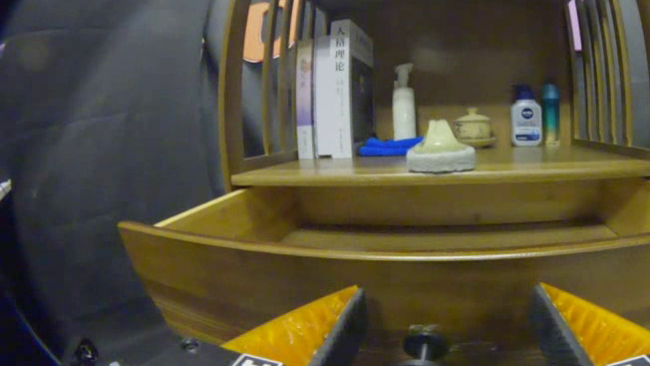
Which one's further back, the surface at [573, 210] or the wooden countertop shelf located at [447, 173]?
The surface at [573, 210] is deeper.

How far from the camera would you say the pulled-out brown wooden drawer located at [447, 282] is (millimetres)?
Approximately 134 millimetres.

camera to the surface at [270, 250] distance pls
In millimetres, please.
I'd estimate 168 millimetres.

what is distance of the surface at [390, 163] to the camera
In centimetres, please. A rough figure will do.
Somewhere near 42 centimetres.

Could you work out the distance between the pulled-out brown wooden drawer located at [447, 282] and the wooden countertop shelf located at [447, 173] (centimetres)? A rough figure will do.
Around 19 centimetres, point to point.

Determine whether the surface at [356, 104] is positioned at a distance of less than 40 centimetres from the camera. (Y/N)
N

